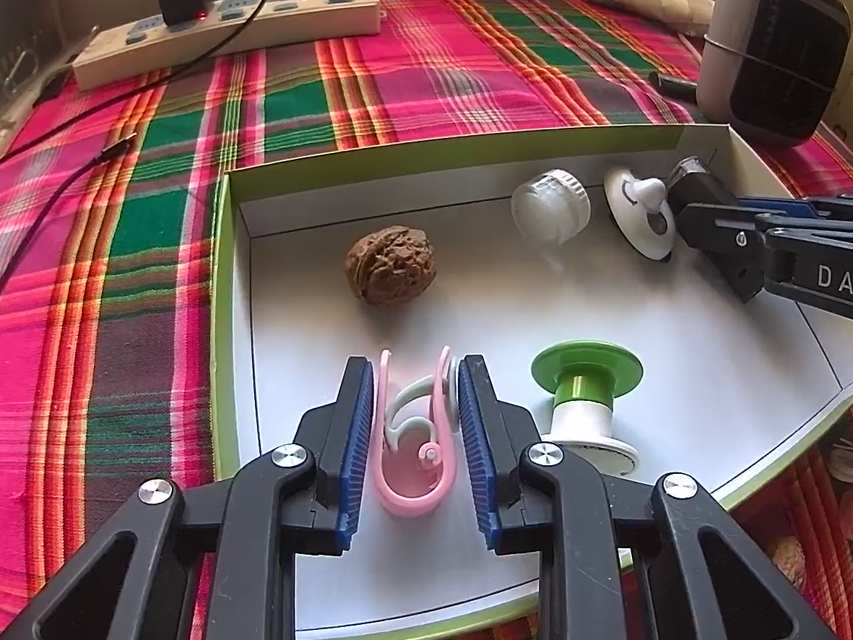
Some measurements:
The physical width of the walnut at <391, 265> comes out to 2.9 cm.
Straight-line distance, the pink clip at <411, 458> to the walnut at <391, 265>: 5.7 cm.
In this image, the depth of the walnut at <391, 265> is roughly 13.5 cm.
Measured from the camera, the pink clip at <411, 458> is 10.9 cm away.
